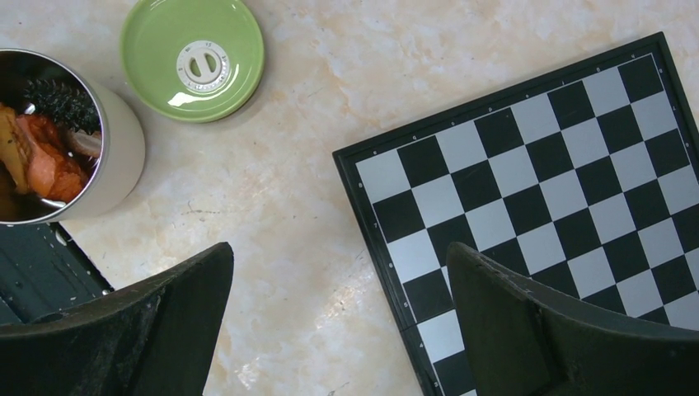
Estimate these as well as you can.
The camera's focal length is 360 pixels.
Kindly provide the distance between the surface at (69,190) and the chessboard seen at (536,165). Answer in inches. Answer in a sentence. The chessboard seen at (536,165) lies at a distance from the surface at (69,190) of about 14.8 in.
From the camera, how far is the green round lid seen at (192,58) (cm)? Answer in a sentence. The depth of the green round lid seen at (192,58) is 29.3 cm.
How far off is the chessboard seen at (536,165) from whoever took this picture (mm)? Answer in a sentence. The chessboard seen at (536,165) sits 306 mm from the camera.
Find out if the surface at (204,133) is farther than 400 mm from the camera No.
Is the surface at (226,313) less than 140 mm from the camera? No.
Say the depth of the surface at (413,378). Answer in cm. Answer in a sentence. Seen from the camera, the surface at (413,378) lies at a depth of 31.8 cm.
